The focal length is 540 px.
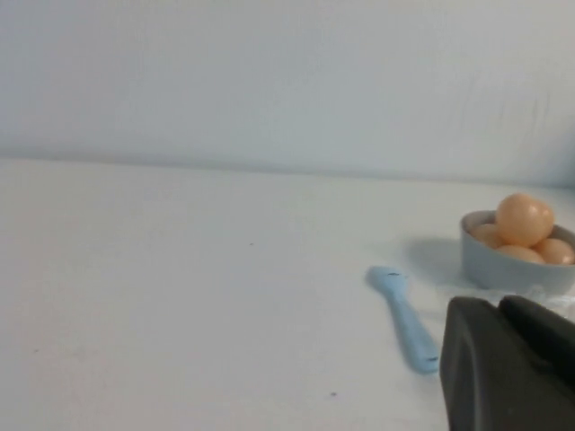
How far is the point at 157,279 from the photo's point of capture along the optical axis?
491 millimetres

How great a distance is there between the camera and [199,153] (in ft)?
2.544

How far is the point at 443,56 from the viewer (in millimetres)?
752

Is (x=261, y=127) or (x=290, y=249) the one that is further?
(x=261, y=127)

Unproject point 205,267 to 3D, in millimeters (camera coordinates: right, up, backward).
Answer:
(-79, -44, -515)

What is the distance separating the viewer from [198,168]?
787mm

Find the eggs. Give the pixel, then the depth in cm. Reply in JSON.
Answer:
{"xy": [525, 218], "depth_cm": 51.4}

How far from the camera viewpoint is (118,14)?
676 mm

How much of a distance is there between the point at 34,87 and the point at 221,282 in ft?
1.343

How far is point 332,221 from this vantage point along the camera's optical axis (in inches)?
25.05

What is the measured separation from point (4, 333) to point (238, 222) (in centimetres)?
27.3

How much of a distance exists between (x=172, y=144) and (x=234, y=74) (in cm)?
13.0

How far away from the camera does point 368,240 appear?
587 mm

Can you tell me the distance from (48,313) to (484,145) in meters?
0.646

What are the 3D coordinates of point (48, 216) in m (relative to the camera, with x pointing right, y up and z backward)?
(-0.262, 0.004, -0.598)

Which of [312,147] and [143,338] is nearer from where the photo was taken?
[143,338]

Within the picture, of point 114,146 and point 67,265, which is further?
point 114,146

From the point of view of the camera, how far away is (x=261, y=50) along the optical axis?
719 millimetres
